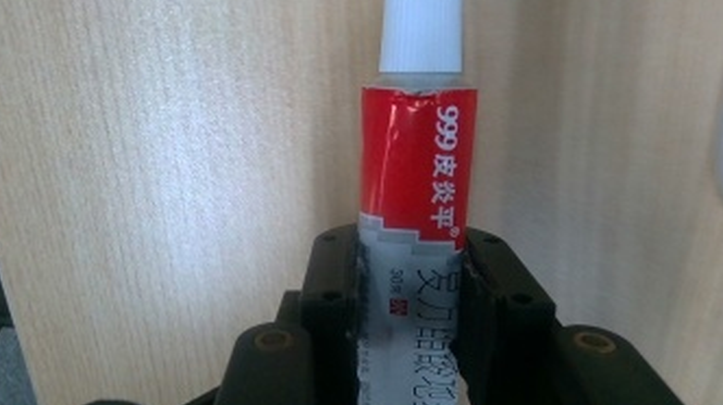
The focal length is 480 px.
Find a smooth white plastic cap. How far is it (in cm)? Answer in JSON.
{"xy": [423, 27], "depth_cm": 7.8}
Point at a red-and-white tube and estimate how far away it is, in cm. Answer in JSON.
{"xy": [419, 170], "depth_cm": 8.2}
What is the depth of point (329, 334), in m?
0.08
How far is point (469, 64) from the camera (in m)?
0.10
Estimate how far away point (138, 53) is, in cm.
10.2
